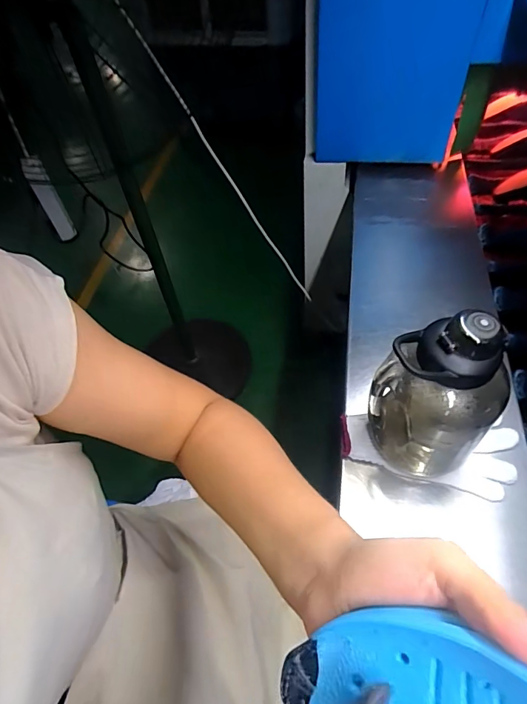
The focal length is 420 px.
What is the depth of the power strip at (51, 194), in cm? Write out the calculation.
Opposite edges: (27, 156), (70, 240)
Physical span ≈ 18.0 cm
Span in pixels = sqrt((70 - 27)^2 + (240 - 156)^2) = 94 px
Distance = focal length * physical span / span in pixels = 420 * 18.0 / 94 = 80.4 cm
